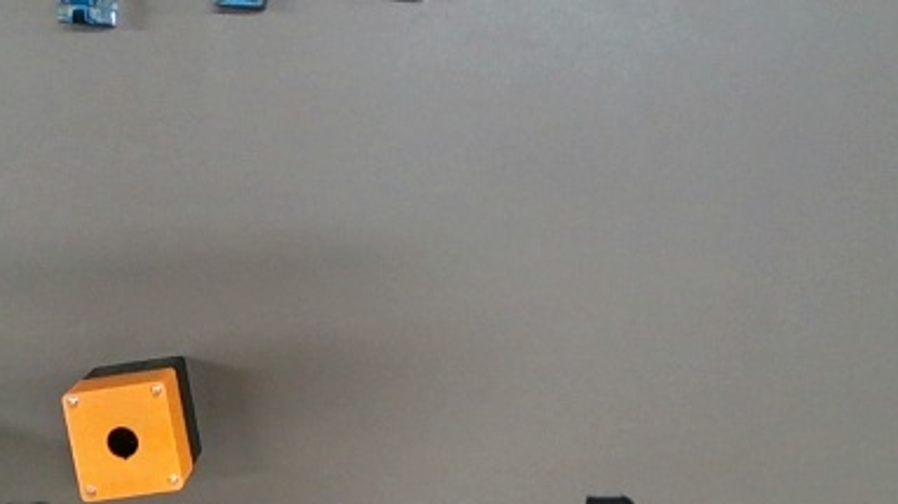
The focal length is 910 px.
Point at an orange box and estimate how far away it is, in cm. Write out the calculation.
Position in the image: (130, 416)
Edges: (71, 440), (193, 420)
Apparent span = √((193 − 71)² + (440 − 420)²) = 124 px
Real span ≈ 8.3 cm
Depth = focal length × real span ÷ apparent span = 910 × 8.3 ÷ 124 = 60.9 cm
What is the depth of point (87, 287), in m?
0.671
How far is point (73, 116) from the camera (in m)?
0.659
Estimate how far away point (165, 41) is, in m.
0.652
